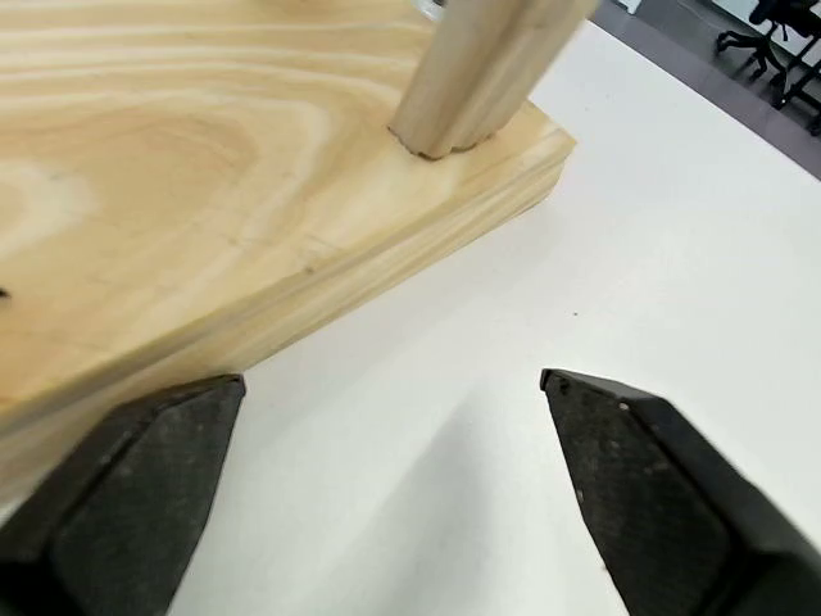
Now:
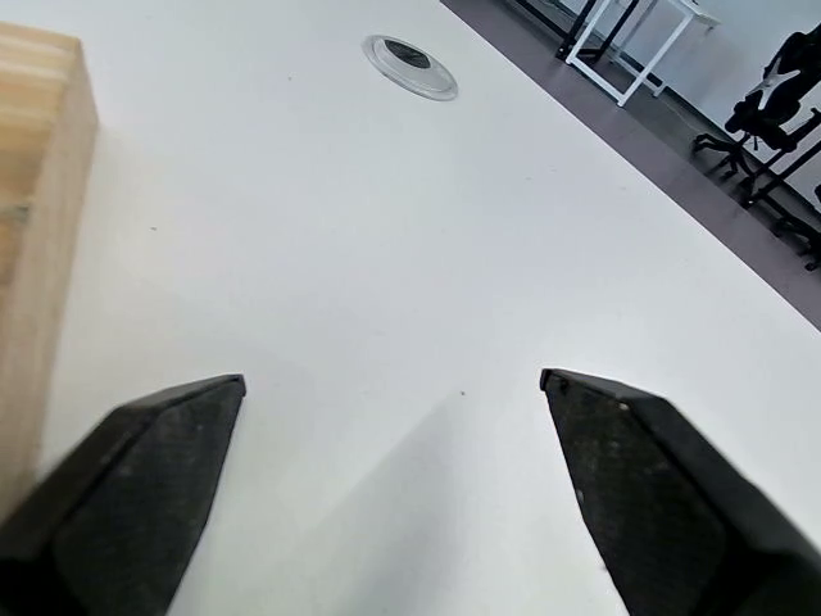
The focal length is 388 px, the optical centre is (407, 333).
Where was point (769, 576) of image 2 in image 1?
on the gripper
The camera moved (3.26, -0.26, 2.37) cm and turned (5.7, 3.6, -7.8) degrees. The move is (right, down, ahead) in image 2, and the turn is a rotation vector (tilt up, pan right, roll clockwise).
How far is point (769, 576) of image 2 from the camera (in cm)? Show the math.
In image 1: it moves with the camera, so can't triangulate
Depth ≈ 4.5 cm
